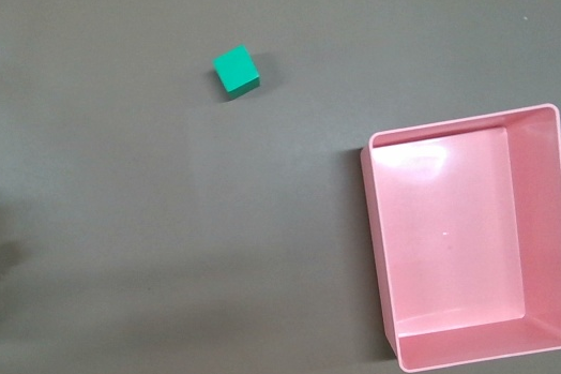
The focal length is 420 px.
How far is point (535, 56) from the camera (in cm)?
60.1
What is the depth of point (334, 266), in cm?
64.1
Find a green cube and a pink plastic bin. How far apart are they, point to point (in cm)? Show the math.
Green cube: at (234, 66), depth: about 56.0 cm
Pink plastic bin: at (468, 195), depth: about 62.5 cm
Gap in the image plane: about 38.7 cm
Depth gap = 62.5 - 56.0 = 6.5 cm
Distance = sqrt(gap in the image plane^2 + depth gap^2) = sqrt(38.7^2 + 6.5^2) = 39.2 cm
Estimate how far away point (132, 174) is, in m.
0.63
